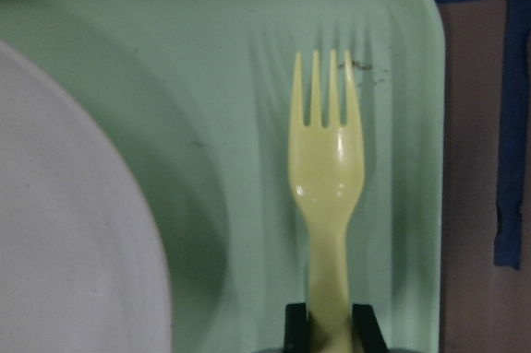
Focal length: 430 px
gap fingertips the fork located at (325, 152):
0.068 m.
